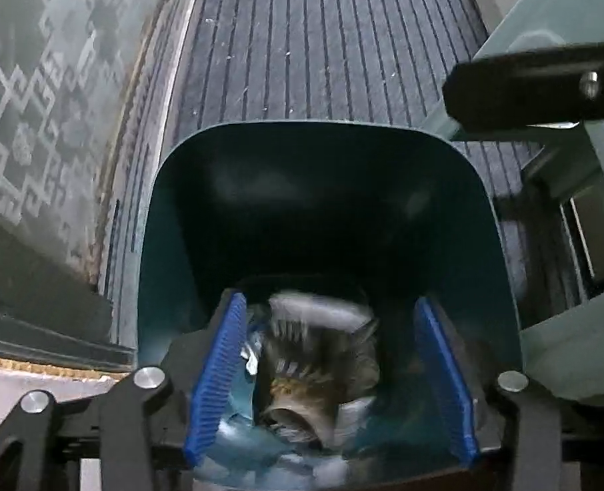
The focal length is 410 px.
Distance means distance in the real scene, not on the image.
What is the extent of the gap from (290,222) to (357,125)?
13.6 centimetres

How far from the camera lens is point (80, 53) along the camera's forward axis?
0.284 metres

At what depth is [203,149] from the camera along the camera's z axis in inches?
10.31

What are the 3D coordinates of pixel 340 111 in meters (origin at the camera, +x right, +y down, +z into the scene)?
(0.059, -0.207, 0.611)

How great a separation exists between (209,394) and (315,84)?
614 mm

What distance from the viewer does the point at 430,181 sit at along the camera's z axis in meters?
0.298

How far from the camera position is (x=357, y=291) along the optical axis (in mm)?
497

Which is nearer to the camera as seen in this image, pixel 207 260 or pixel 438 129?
pixel 438 129

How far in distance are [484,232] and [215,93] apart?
48.8 centimetres

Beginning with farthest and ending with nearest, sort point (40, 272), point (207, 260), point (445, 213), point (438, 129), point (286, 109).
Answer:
point (286, 109), point (207, 260), point (438, 129), point (445, 213), point (40, 272)

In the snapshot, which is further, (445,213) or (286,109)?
(286,109)

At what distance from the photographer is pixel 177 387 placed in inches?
3.25

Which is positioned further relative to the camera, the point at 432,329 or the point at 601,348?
the point at 601,348

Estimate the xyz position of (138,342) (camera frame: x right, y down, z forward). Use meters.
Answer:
(-0.087, 0.053, 0.202)

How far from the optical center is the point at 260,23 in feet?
2.174

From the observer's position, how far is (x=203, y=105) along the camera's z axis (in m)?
0.593

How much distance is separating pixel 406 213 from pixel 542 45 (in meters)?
0.183

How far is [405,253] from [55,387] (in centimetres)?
31.7

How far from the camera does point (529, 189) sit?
59.8 centimetres

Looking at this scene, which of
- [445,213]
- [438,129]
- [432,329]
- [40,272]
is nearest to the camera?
[432,329]

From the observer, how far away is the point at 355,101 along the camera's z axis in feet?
2.039

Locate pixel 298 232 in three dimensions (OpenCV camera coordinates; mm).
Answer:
(-4, -13, 399)

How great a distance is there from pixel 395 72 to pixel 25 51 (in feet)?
1.954
